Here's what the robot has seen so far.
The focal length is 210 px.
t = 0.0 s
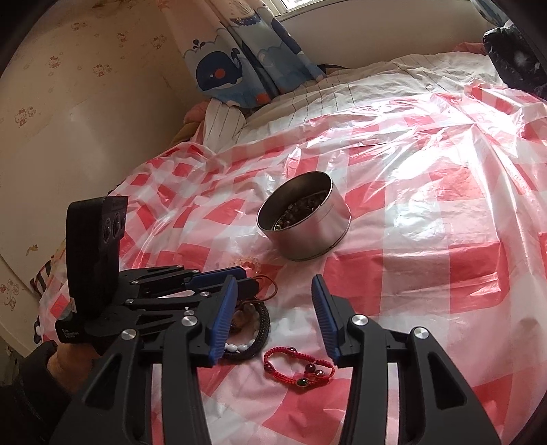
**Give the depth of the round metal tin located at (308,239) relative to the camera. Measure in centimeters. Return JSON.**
{"answer_cm": 20}

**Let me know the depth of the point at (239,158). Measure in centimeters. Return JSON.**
{"answer_cm": 55}

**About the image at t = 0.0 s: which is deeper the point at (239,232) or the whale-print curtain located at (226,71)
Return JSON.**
{"answer": "whale-print curtain located at (226,71)"}

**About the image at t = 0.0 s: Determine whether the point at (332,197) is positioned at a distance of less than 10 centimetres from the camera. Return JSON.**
{"answer": false}

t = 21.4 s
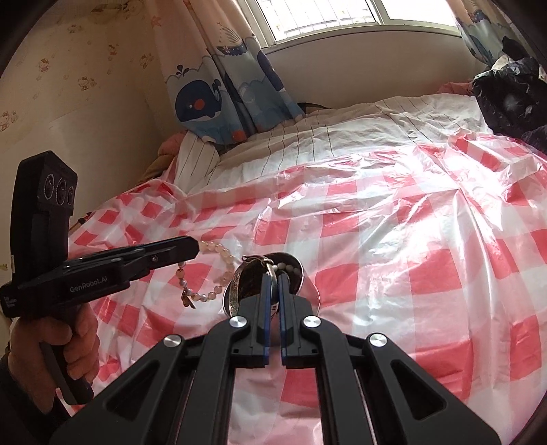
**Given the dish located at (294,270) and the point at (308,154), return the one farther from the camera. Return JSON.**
{"answer": "point at (308,154)"}

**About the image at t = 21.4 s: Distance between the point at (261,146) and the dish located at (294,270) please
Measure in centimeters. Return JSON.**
{"answer_cm": 64}

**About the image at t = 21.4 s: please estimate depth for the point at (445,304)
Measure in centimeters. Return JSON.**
{"answer_cm": 14}

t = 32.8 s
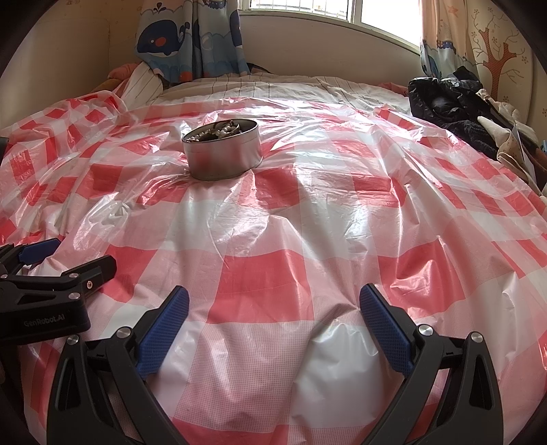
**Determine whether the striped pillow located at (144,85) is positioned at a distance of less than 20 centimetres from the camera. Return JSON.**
{"answer": false}

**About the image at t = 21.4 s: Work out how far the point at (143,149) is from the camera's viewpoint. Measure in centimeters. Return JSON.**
{"answer_cm": 98}

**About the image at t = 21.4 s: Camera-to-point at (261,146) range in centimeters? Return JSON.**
{"answer_cm": 74}

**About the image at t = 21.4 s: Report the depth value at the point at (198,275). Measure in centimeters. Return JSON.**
{"answer_cm": 31}

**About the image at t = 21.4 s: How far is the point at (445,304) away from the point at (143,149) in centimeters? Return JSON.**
{"answer_cm": 136}

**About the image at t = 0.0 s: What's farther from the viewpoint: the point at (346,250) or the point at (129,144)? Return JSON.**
{"answer": "point at (129,144)"}

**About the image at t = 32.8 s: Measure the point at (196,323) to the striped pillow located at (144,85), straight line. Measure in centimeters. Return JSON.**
{"answer_cm": 88}

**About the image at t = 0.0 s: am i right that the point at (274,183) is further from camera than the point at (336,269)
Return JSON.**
{"answer": true}

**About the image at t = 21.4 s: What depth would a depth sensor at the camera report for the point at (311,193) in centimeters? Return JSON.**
{"answer_cm": 40}

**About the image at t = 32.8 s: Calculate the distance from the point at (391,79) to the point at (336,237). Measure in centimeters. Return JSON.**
{"answer_cm": 130}

